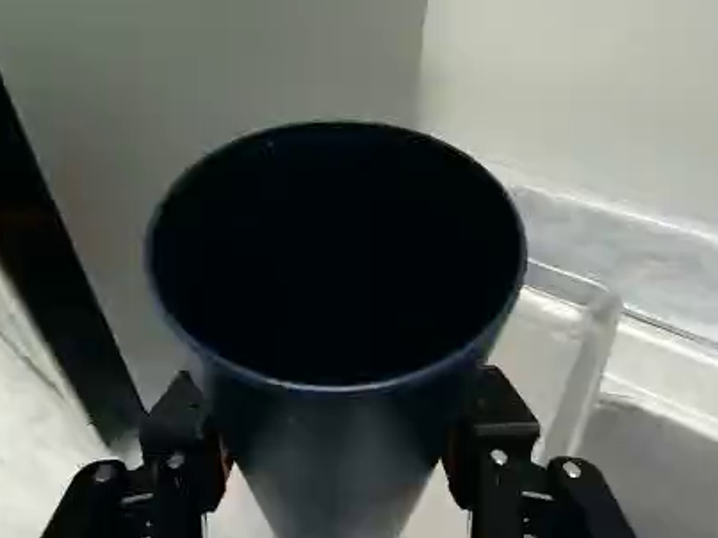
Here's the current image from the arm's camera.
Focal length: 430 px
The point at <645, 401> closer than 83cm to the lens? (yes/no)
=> yes
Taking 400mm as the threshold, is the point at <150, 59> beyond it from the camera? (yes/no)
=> no
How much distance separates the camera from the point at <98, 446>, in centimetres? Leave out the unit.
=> 23.8
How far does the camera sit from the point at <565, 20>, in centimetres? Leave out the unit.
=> 37.9
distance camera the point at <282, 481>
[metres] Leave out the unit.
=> 0.102
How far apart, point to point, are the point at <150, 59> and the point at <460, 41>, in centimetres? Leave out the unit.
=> 34.2
